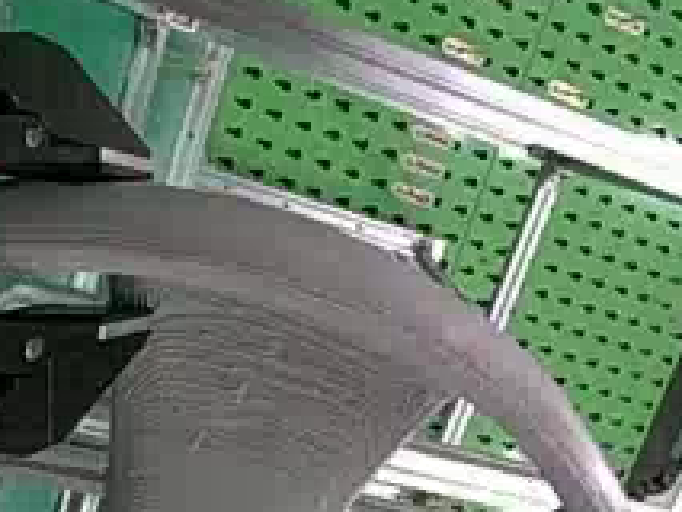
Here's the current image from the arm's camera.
### For this image, determine the depth of point [533, 331]. Report lengths in inches.
about 49.1 inches

### How far from the camera would you say point [629, 56] is (inches)?
about 45.0 inches

### From the camera, how far is point [254, 84] (inches)?
about 44.1 inches

### From where the camera stands, is point [600, 366] or point [357, 24] closer?
point [357, 24]

### i need the depth for point [616, 123]
Report lengths in inches.
about 46.0 inches

### What distance separates point [667, 209] from the camera (inches)?
about 47.6 inches

